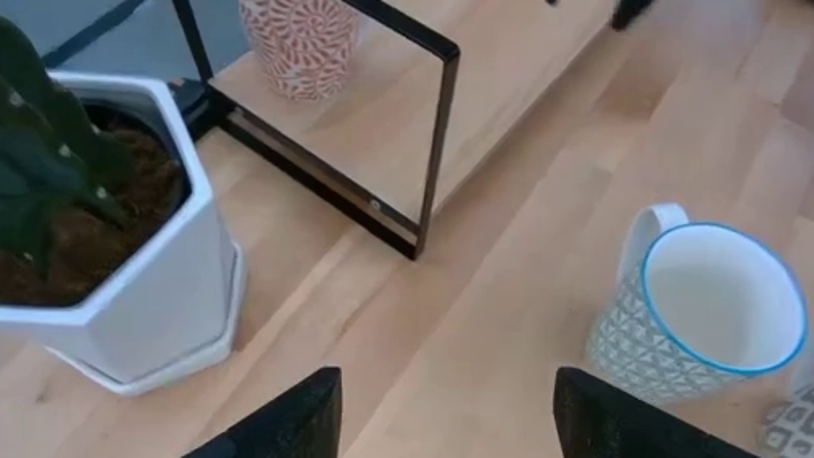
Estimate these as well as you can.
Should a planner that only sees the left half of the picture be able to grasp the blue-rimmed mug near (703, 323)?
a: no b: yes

a

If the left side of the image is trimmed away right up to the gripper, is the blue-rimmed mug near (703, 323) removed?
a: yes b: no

b

